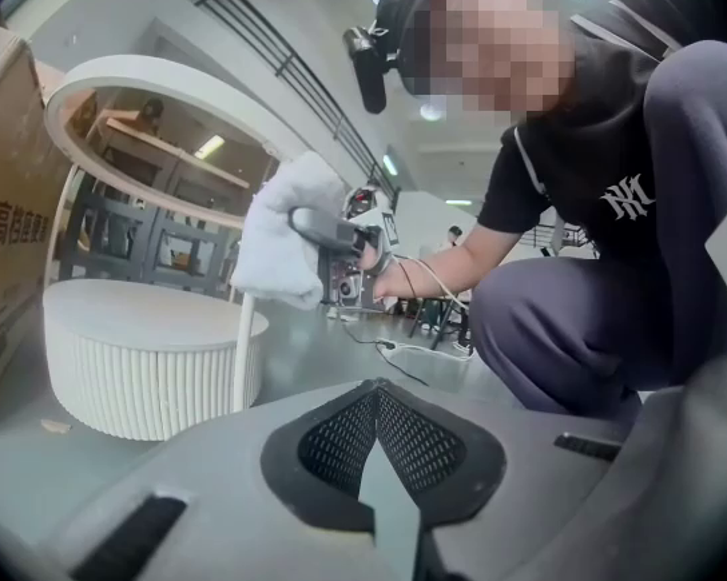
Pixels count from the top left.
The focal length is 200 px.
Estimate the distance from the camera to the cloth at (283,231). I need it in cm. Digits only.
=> 17.6
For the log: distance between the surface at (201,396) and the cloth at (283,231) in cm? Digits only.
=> 23.4
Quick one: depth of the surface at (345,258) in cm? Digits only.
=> 27.2
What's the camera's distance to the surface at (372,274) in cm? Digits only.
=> 28.7
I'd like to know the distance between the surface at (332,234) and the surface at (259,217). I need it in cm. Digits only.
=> 7.8
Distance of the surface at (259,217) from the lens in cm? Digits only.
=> 16.1
